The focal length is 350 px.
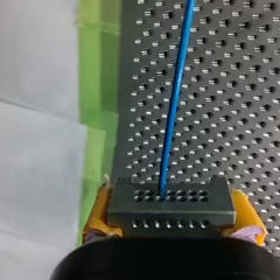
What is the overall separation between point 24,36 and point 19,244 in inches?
13.87

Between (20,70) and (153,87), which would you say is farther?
(20,70)

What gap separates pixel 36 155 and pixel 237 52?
311 millimetres

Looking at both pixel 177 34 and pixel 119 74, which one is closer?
pixel 177 34

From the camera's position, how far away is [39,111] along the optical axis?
1.565 ft

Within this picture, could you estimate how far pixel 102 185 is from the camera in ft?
1.596

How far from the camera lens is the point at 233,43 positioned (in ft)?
1.180

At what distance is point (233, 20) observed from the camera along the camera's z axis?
35.1 centimetres

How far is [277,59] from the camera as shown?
35.2 centimetres

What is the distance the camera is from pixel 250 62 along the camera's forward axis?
361mm

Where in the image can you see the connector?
(170, 202)

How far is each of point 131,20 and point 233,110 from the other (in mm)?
149

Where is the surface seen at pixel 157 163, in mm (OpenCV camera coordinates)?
(23, 31, 447)

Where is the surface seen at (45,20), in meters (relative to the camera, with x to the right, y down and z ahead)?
(-0.109, -0.138, 0.421)

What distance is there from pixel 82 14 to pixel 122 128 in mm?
139

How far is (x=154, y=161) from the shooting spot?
448 mm

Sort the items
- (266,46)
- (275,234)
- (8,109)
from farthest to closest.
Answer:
(8,109) > (275,234) > (266,46)

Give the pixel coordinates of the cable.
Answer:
[175,105]

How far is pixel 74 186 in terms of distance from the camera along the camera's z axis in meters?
0.509
